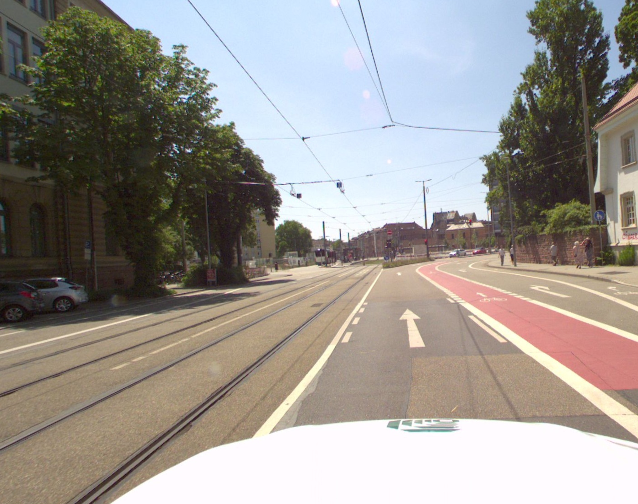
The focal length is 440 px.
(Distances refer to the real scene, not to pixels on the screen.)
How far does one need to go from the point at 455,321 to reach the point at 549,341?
9.03ft

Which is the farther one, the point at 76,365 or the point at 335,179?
the point at 335,179

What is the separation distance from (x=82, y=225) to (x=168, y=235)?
576 inches

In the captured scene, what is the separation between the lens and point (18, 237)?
1059 inches

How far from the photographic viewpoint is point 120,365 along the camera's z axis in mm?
7695

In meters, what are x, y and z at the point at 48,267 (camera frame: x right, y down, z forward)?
(-14.38, 0.85, 28.55)

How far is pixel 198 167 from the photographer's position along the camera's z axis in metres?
25.5

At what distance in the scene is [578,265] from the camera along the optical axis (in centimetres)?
2255

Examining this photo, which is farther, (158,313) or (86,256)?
(86,256)

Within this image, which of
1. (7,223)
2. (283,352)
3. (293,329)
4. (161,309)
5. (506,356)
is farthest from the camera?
(7,223)

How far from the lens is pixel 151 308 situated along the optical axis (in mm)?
18431

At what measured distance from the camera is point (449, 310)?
35.2ft

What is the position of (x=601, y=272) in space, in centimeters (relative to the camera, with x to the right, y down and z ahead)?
(1393, 103, 1947)

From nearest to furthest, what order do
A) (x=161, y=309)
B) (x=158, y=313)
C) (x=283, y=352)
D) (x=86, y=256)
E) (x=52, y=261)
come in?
(x=283, y=352) → (x=158, y=313) → (x=161, y=309) → (x=52, y=261) → (x=86, y=256)

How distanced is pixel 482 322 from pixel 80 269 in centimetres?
2761

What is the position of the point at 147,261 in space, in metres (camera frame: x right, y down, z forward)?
(-8.86, 0.50, 26.73)

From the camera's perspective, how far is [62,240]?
29.6 meters

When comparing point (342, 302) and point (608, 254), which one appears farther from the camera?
point (608, 254)

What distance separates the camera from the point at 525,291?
46.2ft

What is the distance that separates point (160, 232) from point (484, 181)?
41.8 metres

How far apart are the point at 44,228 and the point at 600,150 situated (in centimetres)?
3189

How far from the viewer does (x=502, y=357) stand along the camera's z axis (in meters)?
5.75

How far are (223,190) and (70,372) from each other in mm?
30354
